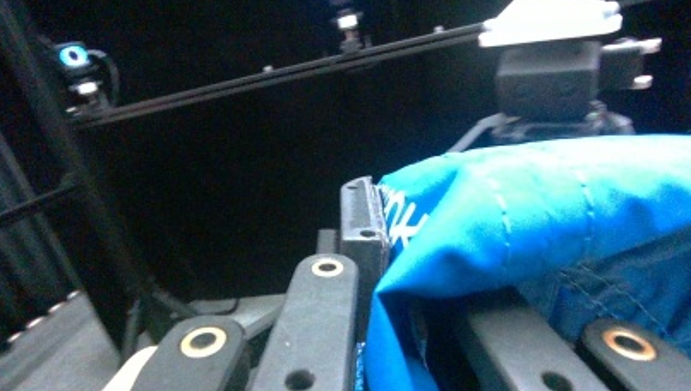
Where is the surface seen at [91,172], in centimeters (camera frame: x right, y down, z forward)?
(-86.3, -7.9, 124.8)

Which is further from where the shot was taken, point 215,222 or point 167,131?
point 215,222

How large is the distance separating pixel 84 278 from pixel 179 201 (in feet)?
1.39

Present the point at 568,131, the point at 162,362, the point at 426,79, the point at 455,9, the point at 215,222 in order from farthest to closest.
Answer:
the point at 215,222
the point at 426,79
the point at 455,9
the point at 568,131
the point at 162,362

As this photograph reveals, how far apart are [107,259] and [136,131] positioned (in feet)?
1.65

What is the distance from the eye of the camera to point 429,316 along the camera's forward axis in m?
0.07

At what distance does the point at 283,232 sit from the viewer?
1470 mm

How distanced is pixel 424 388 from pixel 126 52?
1560 millimetres

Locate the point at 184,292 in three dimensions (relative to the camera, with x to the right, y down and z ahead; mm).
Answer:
(-726, 437, 1662)

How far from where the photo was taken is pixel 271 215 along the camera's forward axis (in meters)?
1.46

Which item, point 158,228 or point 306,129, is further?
point 158,228

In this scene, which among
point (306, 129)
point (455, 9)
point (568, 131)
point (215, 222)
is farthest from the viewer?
point (215, 222)

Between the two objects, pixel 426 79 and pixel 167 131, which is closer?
pixel 426 79

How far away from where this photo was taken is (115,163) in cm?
145.2

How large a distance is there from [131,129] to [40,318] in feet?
4.87

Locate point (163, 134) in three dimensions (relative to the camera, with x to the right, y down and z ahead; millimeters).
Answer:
(-695, -233, 1414)

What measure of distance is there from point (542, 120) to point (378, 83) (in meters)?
1.03

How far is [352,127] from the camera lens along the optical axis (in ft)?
4.17

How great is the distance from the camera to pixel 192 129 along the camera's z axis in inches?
54.75

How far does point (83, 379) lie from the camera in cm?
153.7

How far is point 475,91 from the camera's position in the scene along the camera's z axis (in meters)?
1.13

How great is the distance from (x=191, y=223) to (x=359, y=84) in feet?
2.95

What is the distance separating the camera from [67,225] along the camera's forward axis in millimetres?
1278
